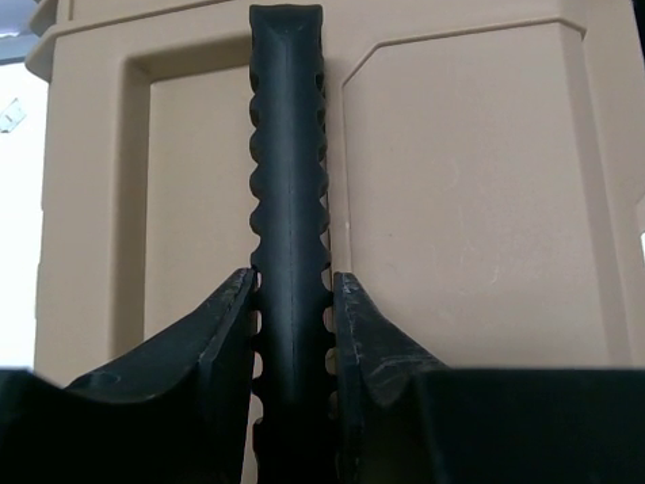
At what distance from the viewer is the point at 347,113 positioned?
18.2 centimetres

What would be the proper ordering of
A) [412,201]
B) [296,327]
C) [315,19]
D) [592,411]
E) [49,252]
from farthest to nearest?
[49,252] > [412,201] > [315,19] > [296,327] > [592,411]

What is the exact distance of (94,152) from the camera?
20.1cm

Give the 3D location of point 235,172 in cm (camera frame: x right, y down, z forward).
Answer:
(-3.4, -2.7, 20.6)

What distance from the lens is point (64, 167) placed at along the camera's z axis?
0.664 ft

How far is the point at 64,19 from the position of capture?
0.691ft

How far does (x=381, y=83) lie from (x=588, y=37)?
8.1 cm

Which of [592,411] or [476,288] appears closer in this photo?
[592,411]

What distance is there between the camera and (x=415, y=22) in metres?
0.18

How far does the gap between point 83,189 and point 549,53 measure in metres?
0.17

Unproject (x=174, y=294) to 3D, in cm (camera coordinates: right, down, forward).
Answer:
(-5.6, 2.0, 20.1)

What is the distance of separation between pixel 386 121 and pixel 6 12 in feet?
1.45

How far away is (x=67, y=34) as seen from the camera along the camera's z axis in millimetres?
211

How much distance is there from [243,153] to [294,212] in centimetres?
7.9

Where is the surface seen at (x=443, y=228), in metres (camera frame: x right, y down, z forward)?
(0.039, -0.004, 0.172)

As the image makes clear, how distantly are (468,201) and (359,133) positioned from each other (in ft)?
0.14

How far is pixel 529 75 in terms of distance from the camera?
0.17 meters

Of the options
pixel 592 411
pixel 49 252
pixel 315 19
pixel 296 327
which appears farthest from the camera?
pixel 49 252

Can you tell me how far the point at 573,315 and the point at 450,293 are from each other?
0.04 metres

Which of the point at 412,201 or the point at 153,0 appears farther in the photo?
the point at 153,0

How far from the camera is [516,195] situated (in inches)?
6.71

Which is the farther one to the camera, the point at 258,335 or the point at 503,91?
the point at 503,91

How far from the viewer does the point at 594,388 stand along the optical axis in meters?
0.03
